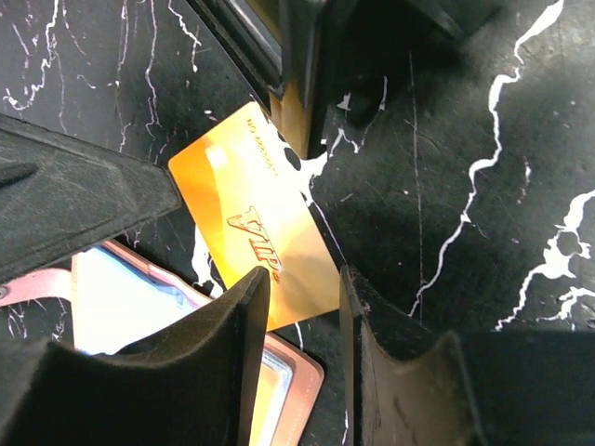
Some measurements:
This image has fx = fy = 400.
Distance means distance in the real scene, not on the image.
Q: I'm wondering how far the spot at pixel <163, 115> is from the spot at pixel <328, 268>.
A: Approximately 9.8 cm
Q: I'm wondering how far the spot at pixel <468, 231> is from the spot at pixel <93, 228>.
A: Approximately 10.9 cm
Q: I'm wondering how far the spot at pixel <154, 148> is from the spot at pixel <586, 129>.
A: Approximately 16.5 cm
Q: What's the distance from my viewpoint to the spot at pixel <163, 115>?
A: Approximately 18.0 cm
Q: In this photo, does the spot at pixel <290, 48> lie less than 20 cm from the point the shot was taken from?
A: Yep
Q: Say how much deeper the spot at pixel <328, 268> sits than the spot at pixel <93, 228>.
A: Approximately 4.5 cm
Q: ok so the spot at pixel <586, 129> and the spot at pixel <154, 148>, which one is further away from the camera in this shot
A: The spot at pixel <154, 148>
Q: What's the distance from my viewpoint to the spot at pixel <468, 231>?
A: Approximately 12.5 cm
